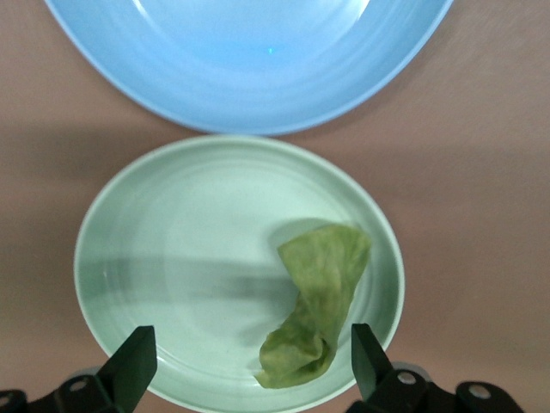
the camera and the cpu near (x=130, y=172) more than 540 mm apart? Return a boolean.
The camera can't see the cpu from here.

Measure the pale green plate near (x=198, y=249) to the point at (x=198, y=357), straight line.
Looks like 85 mm.

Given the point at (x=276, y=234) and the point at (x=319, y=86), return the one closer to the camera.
The point at (x=319, y=86) is closer to the camera.

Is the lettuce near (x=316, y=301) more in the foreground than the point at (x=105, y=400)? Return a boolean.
False

